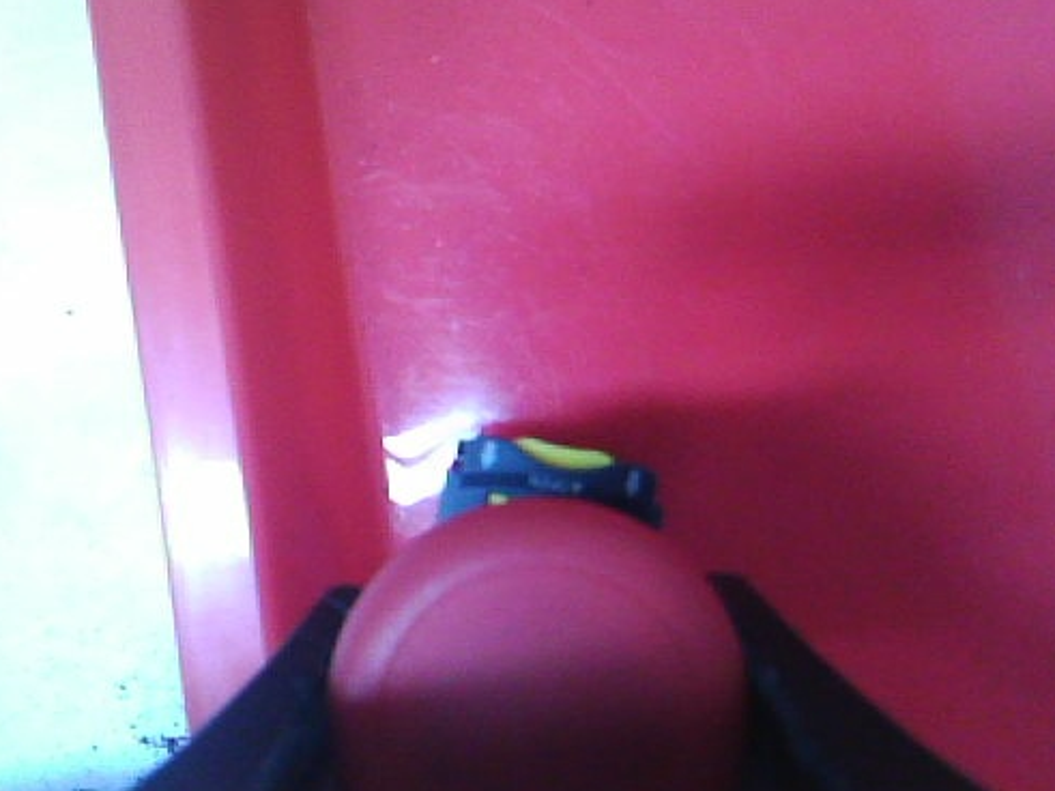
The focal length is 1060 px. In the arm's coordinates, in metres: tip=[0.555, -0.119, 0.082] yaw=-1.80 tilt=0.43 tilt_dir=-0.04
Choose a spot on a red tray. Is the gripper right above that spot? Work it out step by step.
Red tray: at (808, 198)
Where the gripper would land: (555, 667)
Offset right in the picture ≈ 0.039 m
Offset up in the picture ≈ 0.063 m
Picture right, in the arm's axes = (cos(yaw), sin(yaw)) = (cos(-1.80), sin(-1.80)) = (-0.227, -0.974)
Picture up, in the arm's axes = (-sin(yaw), cos(yaw)) = (0.974, -0.227)
Move = offset right * picture right + offset up * picture up = 0.039 * (-0.227, -0.974) + 0.063 * (0.974, -0.227) = (0.053, -0.052) m
Target = tip + move = (0.555, -0.119) + (0.053, -0.052) = (0.608, -0.171) m
Length of the move = sqrt(0.053^2 + (-0.052)^2) = 0.074 m
Lined up (within 0.02 m)? 0.074 >= 0.02, so no
